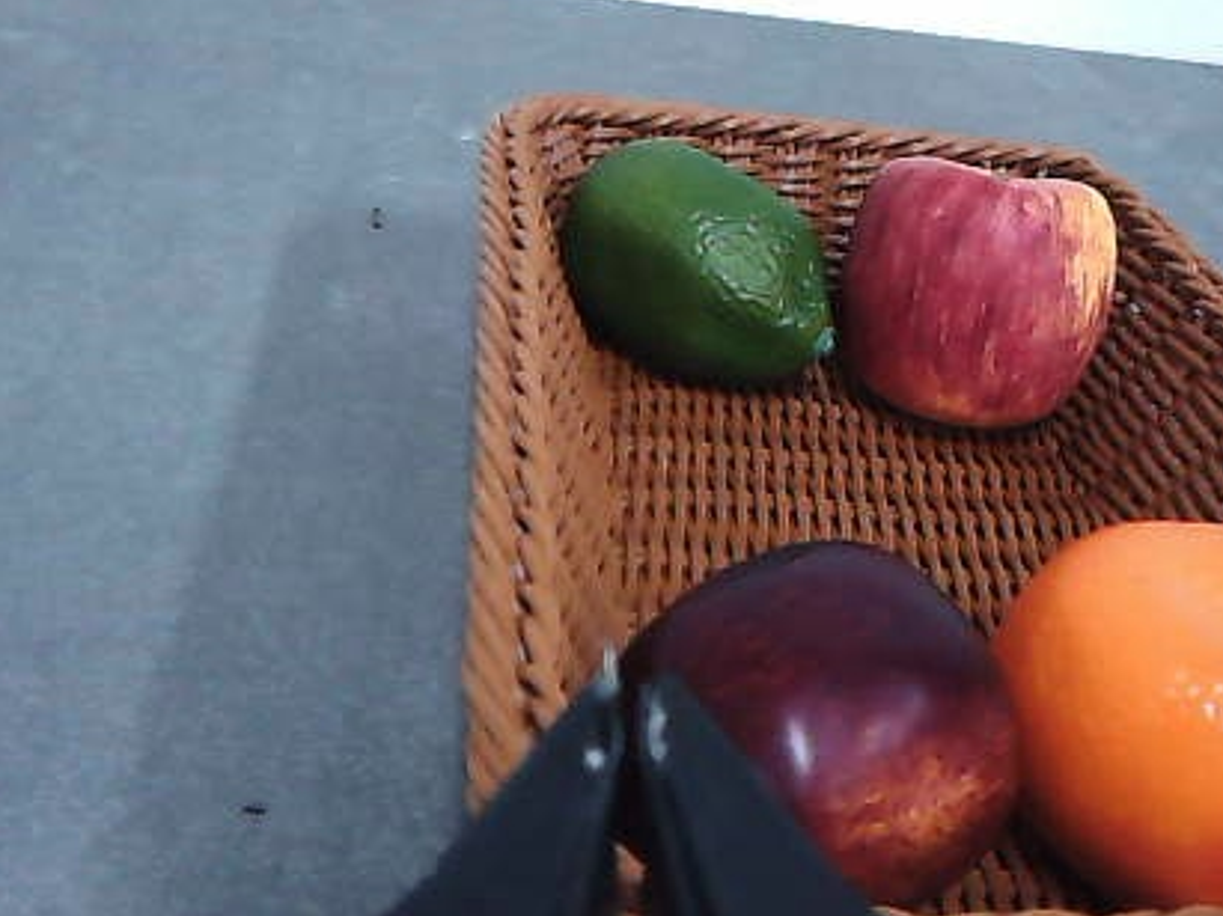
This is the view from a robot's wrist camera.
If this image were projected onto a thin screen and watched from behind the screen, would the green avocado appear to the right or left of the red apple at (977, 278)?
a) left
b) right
b) right
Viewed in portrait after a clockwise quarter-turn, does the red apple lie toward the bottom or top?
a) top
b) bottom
b) bottom
